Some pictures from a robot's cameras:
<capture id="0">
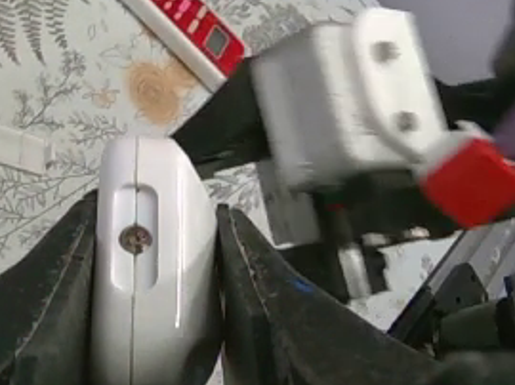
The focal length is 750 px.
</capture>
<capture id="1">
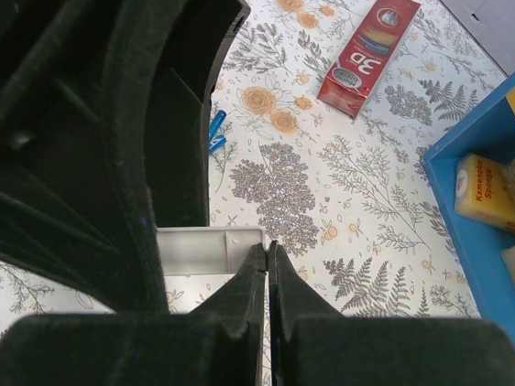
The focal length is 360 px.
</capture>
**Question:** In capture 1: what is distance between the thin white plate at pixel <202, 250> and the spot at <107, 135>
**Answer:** 71 mm

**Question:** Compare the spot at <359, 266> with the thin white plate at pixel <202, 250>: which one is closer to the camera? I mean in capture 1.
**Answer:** the thin white plate at pixel <202, 250>

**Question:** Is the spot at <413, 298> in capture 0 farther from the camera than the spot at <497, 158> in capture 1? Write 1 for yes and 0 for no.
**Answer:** 1

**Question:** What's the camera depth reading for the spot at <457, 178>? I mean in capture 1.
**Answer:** 405 mm

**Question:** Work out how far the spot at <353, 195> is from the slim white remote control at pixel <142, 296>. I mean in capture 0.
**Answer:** 102 mm

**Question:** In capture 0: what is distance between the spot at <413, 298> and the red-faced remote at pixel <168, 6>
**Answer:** 304 mm

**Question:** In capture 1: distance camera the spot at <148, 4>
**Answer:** 77 mm

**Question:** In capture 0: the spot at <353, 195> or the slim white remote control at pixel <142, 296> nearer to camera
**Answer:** the slim white remote control at pixel <142, 296>

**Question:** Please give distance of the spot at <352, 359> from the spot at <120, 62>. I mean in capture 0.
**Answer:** 424 mm

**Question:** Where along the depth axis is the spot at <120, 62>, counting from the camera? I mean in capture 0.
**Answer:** 476 mm

